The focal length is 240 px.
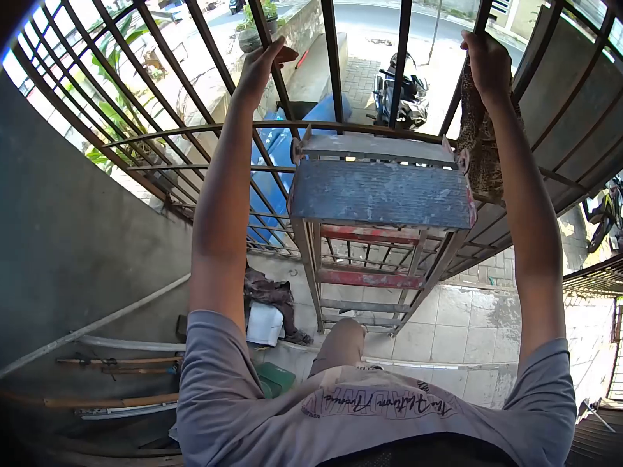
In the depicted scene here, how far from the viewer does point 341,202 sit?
1.174ft

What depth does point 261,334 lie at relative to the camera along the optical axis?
1419mm

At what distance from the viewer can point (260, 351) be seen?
1.408 metres

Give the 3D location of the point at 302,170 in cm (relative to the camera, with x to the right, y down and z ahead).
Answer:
(-1.5, -10.3, 38.2)

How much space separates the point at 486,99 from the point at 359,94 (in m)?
3.003

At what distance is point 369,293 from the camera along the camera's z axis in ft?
5.398

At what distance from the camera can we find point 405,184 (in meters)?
0.346

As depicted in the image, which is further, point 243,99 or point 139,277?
point 139,277

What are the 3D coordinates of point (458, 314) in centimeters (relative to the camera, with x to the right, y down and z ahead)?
(104.9, 58.6, 141.7)

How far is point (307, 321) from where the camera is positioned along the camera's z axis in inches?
62.22

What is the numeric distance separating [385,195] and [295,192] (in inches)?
5.46

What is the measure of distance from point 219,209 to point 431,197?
0.311 metres

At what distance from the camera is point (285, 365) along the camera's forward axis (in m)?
1.372

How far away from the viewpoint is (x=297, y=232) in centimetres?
39.7

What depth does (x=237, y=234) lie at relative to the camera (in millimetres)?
328

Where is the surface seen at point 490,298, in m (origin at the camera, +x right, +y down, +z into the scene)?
(1.363, 0.496, 1.413)

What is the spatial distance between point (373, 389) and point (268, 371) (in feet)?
3.989

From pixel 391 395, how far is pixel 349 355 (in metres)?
0.462

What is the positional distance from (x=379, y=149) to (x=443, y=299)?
1521 millimetres
